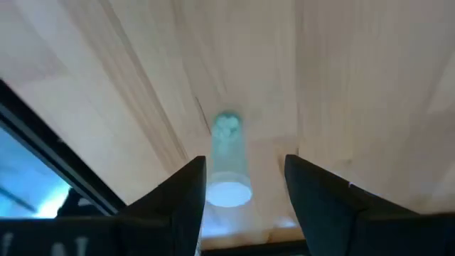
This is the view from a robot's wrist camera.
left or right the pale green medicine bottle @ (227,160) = left
